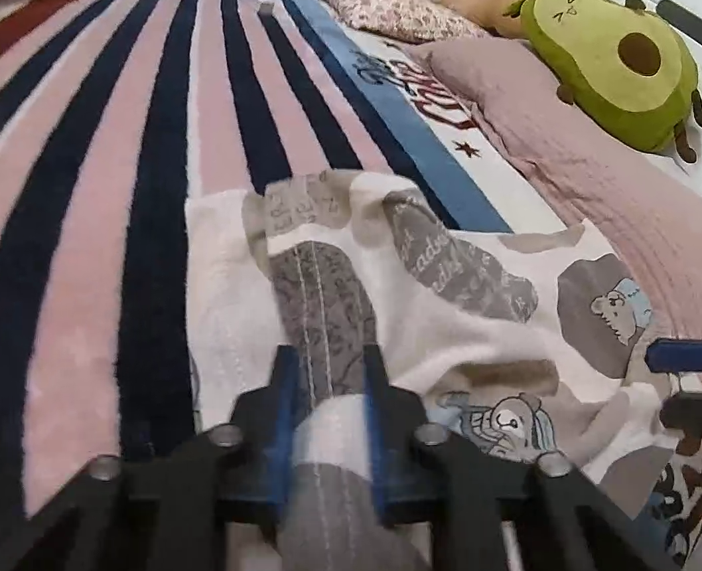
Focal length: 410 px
Prompt: Which is nearer to us in this shot, the pink pillow at x=595, y=150 or the avocado plush at x=615, y=64? Answer in a sentence.
Response: Between the pink pillow at x=595, y=150 and the avocado plush at x=615, y=64, the lens is nearest to the pink pillow.

Prompt: Find which of the point at x=279, y=117 and the point at x=373, y=413 lies farther from the camera. Answer in a sentence.
Response: Of the point at x=279, y=117 and the point at x=373, y=413, the one farther from the camera is the point at x=279, y=117.

Prompt: Now find how far the point at x=261, y=432 is from the avocado plush at x=615, y=64. Give it in centimeters. A rough figure will do. Answer in a sentence.
Response: Measured point to point, the avocado plush at x=615, y=64 and the point at x=261, y=432 are 72 cm apart.

Prompt: Distance between the pink pillow at x=595, y=150 and the point at x=373, y=413 please
Give it in centimeters. A rough figure will do. Answer in a sentence.
Response: The pink pillow at x=595, y=150 and the point at x=373, y=413 are 49 cm apart.

Prompt: quick check: the point at x=48, y=244 or the point at x=261, y=432 closer to cam? Answer in a sentence.
Response: Measured from the camera, the closer of the point at x=48, y=244 and the point at x=261, y=432 is the point at x=261, y=432.

Prompt: camera to the point at x=66, y=433 distance pls
Give it in centimeters. A rough figure will do. Answer in a sentence.
Response: As far as I can tell, the point at x=66, y=433 is 11 cm from the camera.

